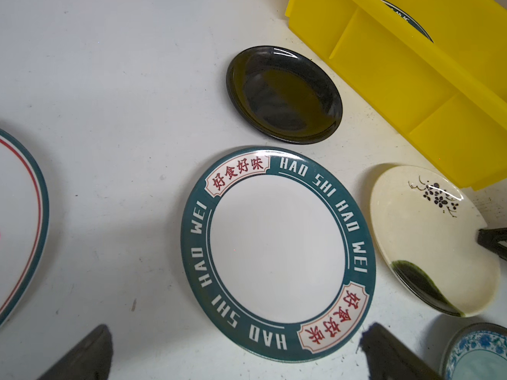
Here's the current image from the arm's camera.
Prompt: With respect to the gripper's fingertips, which is farther: the lettered green-rimmed plate at [275, 240] or the plastic bin at [481, 93]? Return JSON.
Response: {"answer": "plastic bin"}

Prompt: To reach the round glossy black plate at [283, 93], does the plastic bin at [481, 93] need to go left or right, judging by the image? Return JSON.
Response: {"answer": "left"}

Prompt: Direction in the image for moving the lettered green-rimmed plate at [275, 240] to the round glossy black plate at [283, 93]? Answer up or down. Return JSON.
Response: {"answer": "up"}

Prompt: would the gripper's fingertips end up beyond the round glossy black plate at [283, 93] after going 50cm forward? Return JSON.
Response: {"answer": true}

